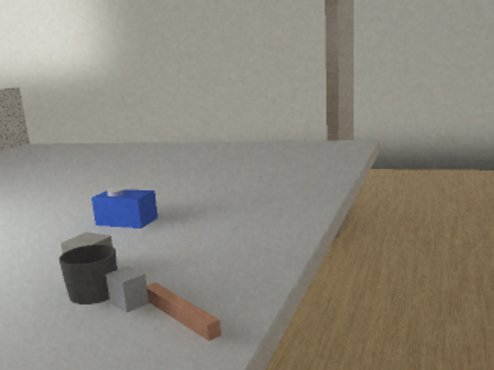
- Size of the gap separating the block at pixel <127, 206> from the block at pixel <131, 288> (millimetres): 228
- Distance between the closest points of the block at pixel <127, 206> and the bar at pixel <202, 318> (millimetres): 240
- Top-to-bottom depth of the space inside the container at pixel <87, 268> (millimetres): 40
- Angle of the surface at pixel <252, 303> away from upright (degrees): 90
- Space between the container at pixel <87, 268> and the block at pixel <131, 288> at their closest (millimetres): 6
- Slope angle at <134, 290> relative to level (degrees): 90
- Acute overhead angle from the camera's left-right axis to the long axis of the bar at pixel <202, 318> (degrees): 51
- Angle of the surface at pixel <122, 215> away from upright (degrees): 0
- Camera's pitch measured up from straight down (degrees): 76
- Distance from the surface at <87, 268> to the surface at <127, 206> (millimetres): 254
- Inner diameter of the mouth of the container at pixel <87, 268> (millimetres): 55
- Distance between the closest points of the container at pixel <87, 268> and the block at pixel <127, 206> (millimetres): 189
